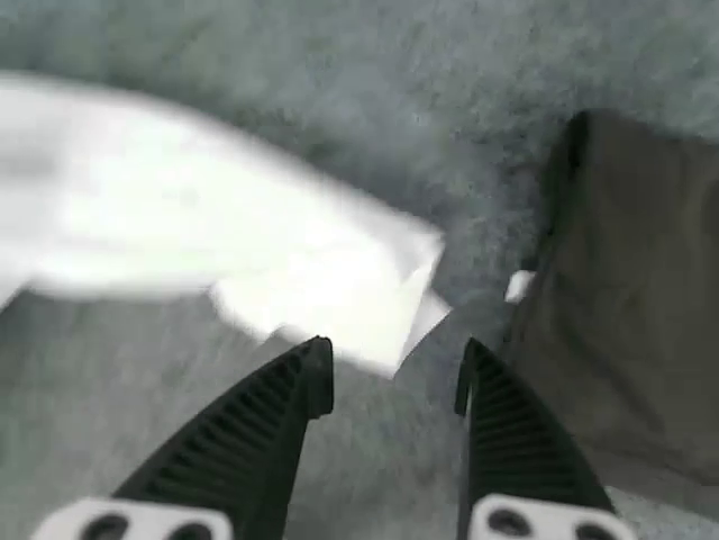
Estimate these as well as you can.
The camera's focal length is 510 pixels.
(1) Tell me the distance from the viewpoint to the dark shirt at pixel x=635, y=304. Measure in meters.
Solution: ~0.236 m.
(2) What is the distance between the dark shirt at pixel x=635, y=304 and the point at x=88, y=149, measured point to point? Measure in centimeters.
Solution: ~26.1 cm.
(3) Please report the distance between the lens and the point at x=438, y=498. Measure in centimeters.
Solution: ~27.3 cm.
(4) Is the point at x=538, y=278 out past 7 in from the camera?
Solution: Yes.
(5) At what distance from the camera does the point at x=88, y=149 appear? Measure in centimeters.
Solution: ~23.0 cm.
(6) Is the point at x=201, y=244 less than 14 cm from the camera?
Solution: No.
